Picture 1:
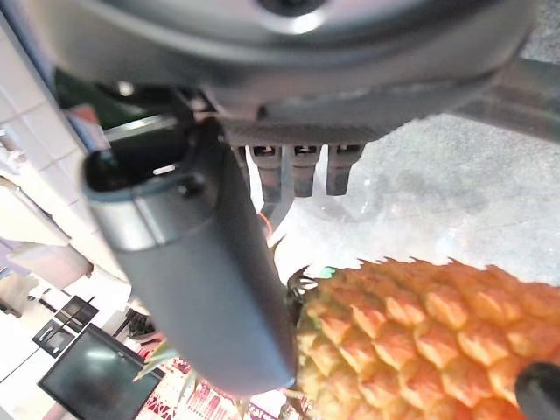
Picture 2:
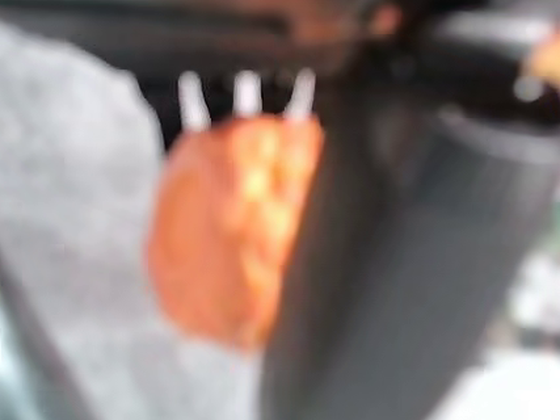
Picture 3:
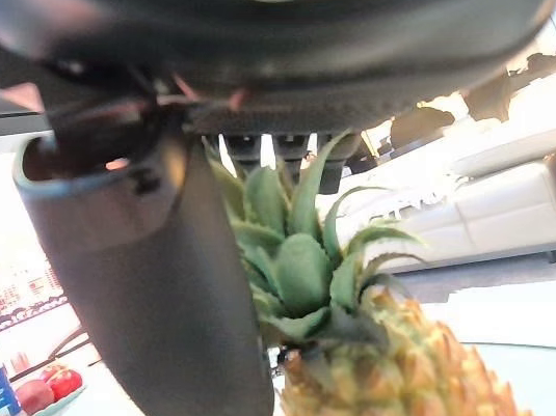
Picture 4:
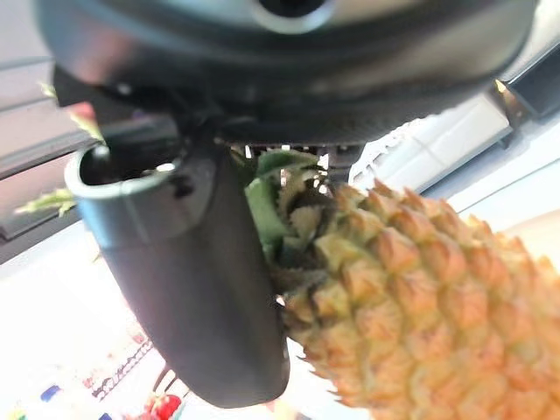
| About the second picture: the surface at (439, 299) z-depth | 6 cm |
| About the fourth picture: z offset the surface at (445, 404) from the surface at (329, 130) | 2 cm |
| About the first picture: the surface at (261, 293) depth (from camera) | 7 cm |
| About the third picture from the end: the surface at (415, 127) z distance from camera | 5 cm |
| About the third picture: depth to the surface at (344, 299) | 10 cm |
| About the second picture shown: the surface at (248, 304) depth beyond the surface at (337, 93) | 5 cm |
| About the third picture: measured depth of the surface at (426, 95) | 6 cm |
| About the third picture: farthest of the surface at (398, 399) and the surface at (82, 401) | the surface at (82, 401) |
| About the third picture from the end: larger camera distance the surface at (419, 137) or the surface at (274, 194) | the surface at (274, 194) |
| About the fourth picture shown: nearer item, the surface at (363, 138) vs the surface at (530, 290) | the surface at (363, 138) |
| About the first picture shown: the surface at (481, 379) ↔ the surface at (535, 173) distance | 64 cm |
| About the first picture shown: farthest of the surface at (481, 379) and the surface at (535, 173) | the surface at (535, 173) |
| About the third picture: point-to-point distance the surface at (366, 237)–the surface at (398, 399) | 5 cm |
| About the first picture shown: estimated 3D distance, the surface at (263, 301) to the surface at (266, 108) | 5 cm |
